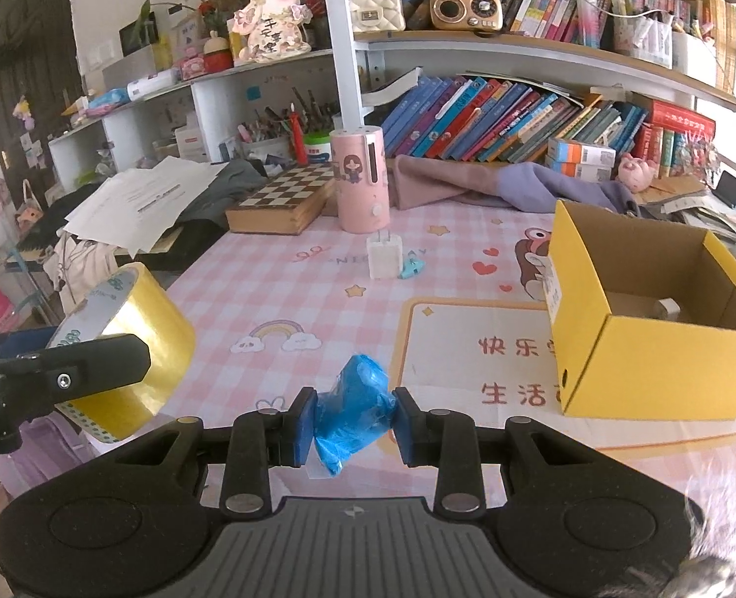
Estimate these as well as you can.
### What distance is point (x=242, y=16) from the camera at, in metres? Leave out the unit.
0.554

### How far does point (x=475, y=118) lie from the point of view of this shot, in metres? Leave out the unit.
0.697

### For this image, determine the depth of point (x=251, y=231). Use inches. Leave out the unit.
25.0

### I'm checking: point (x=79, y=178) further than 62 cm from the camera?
yes

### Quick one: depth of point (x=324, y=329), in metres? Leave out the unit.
0.414

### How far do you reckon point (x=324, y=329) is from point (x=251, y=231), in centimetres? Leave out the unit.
31.5

